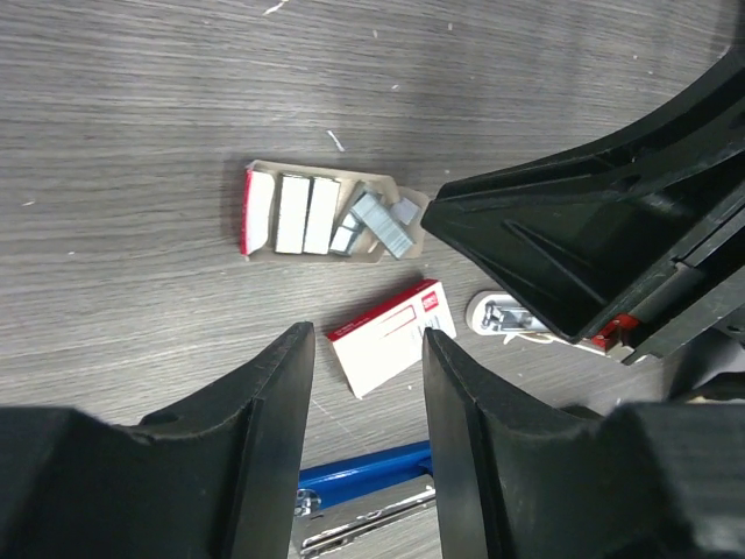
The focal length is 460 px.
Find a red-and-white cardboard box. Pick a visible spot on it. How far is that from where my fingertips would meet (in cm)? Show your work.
Where the fingertips would meet: pixel (366, 333), depth ≈ 14.9 cm
Red-and-white cardboard box: pixel (378, 344), depth ≈ 23.9 cm
Ahead = object depth − fingertip depth = 23.9 − 14.9 = 9.0 cm
Right of the fingertips ≈ 0.5 cm
Down from the fingertips ≈ 1.6 cm
Straight-line distance = √(ahead² + right² + down²) = √(9.0² + 0.5² + 1.6²) = 9.2 cm
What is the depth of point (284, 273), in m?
0.219
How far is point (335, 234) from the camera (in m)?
0.224
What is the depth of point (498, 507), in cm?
6.4
